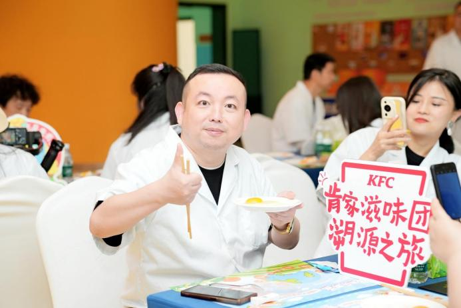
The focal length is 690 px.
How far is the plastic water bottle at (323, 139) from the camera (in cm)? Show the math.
Edges: (322, 125), (319, 156)
True span ≈ 24.4 cm
Span in the image = sqrt((322 - 319)^2 + (156 - 125)^2) = 31 px
Depth = focal length * true span / span in the image = 690 * 24.4 / 31 = 543.1 cm
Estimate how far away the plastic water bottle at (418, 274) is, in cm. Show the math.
Edges: (418, 264), (418, 283)
True span ≈ 5.2 cm
Span in the image = 283 - 264 = 19 px
Depth = focal length * true span / span in the image = 690 * 5.2 / 19 = 188.8 cm
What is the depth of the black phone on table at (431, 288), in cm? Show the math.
Edges: (419, 288), (447, 287)
True span ≈ 7.4 cm
Span in the image = sqrt((447 - 419)^2 + (288 - 287)^2) = 28 px
Depth = focal length * true span / span in the image = 690 * 7.4 / 28 = 182.4 cm
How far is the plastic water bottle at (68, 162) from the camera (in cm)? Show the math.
Edges: (68, 144), (67, 182)
True span ≈ 22.6 cm
Span in the image = sqrt((68 - 67)^2 + (182 - 144)^2) = 38 px
Depth = focal length * true span / span in the image = 690 * 22.6 / 38 = 410.4 cm
